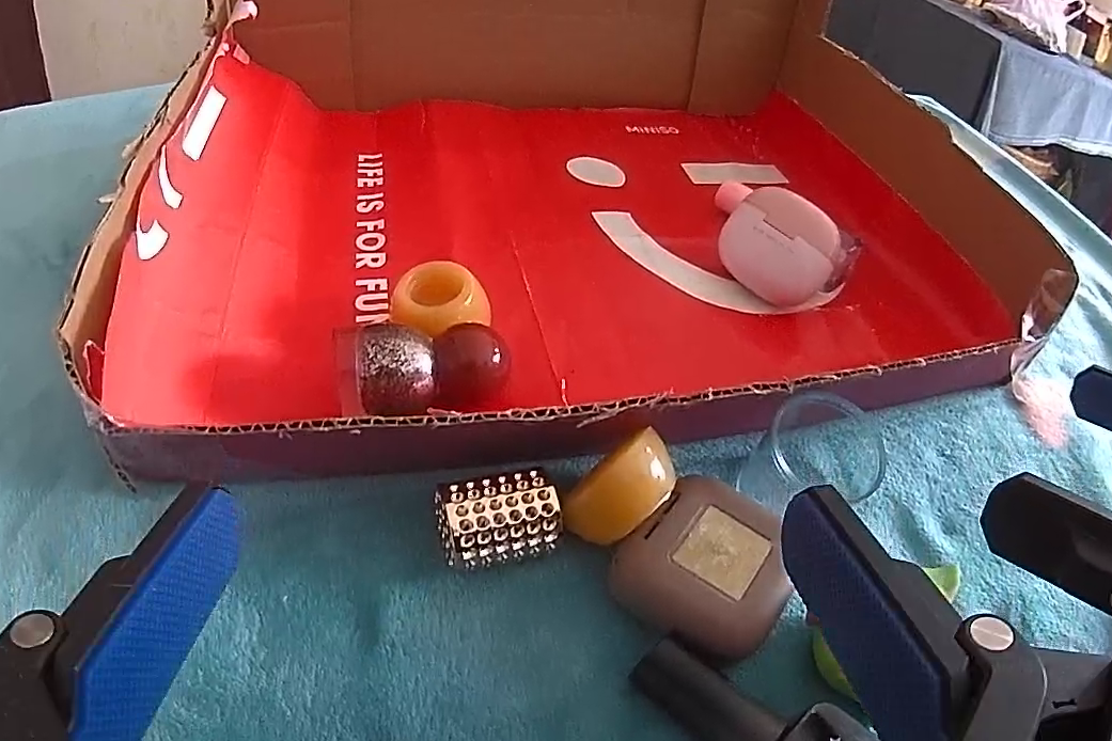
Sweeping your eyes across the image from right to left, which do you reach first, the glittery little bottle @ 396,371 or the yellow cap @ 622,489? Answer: the yellow cap
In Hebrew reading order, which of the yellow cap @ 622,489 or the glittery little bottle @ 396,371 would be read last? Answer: the glittery little bottle
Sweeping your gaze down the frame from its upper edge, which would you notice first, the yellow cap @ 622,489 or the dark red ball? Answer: the dark red ball
